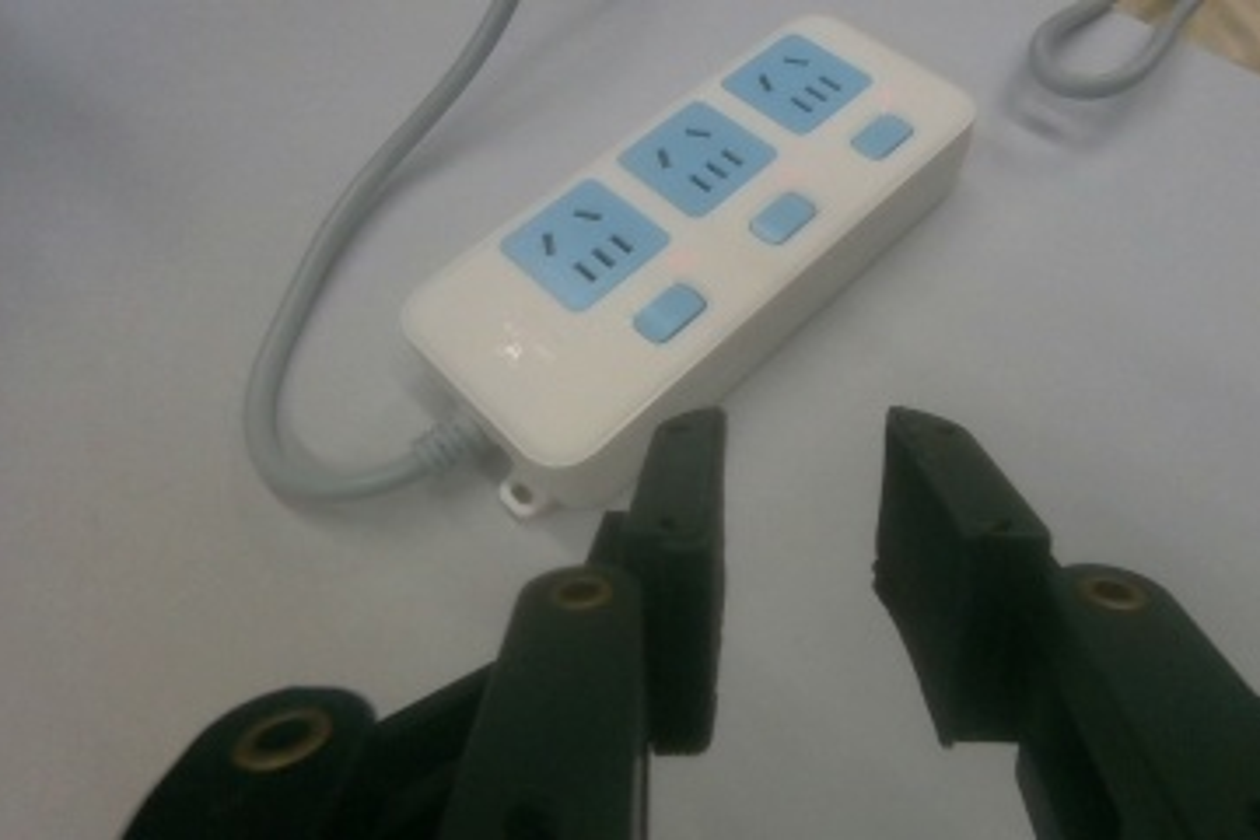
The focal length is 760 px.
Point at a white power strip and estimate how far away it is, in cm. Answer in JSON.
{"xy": [617, 306], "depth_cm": 19.3}
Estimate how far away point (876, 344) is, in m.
0.221
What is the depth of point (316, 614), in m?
0.189
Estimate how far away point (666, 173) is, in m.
0.213
